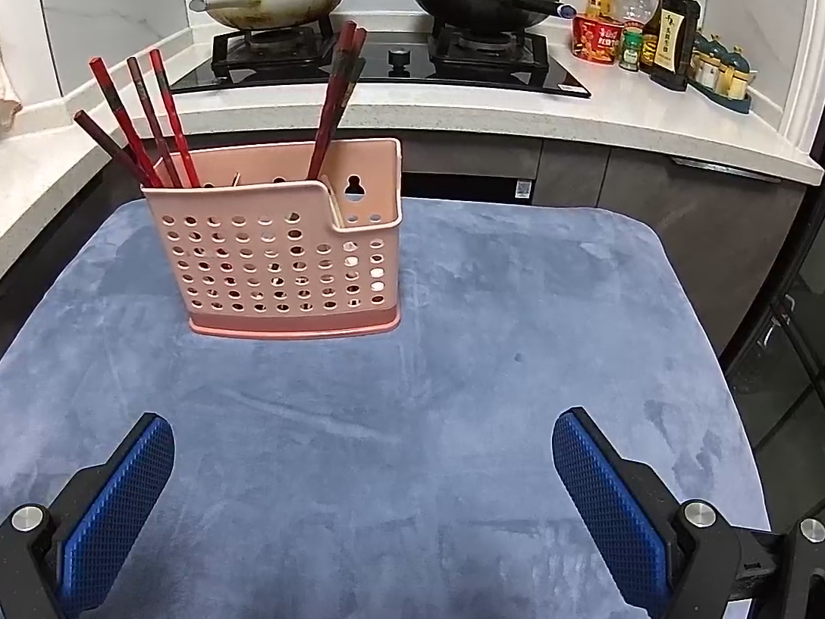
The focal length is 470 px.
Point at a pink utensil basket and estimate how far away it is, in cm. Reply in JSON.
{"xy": [279, 254], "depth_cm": 33.3}
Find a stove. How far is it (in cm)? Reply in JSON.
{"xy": [447, 55], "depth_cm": 81.4}
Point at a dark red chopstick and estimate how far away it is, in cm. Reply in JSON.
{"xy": [132, 62], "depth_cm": 30.9}
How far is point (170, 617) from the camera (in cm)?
21.8
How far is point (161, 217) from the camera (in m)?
0.317
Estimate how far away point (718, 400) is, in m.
0.313
